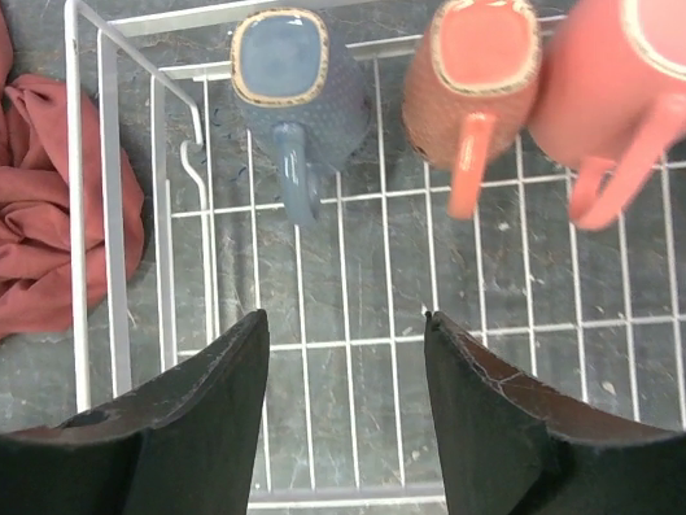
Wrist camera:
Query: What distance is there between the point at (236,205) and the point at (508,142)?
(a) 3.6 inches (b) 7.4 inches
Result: (b)
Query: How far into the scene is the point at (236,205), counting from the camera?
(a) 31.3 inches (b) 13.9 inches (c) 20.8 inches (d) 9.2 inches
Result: (b)
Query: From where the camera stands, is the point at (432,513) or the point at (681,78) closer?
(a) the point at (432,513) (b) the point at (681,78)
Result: (b)
